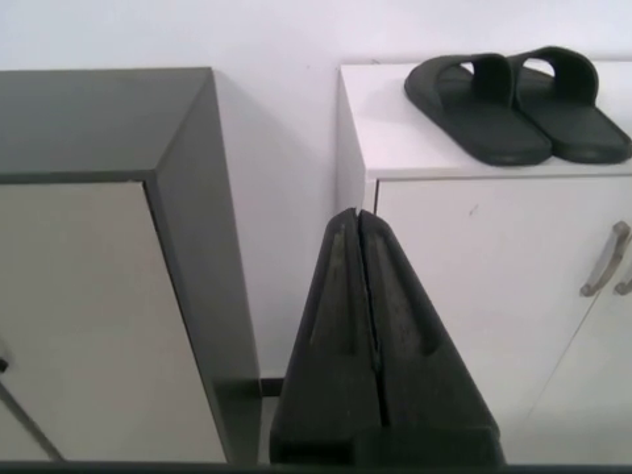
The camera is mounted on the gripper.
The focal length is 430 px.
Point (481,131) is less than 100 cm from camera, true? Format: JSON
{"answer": true}

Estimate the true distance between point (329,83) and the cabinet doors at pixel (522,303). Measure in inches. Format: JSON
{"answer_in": 15.9}

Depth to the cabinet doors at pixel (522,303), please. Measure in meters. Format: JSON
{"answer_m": 0.497}

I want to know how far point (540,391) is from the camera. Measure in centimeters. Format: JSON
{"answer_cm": 63.4}

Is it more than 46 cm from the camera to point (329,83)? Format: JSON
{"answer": true}

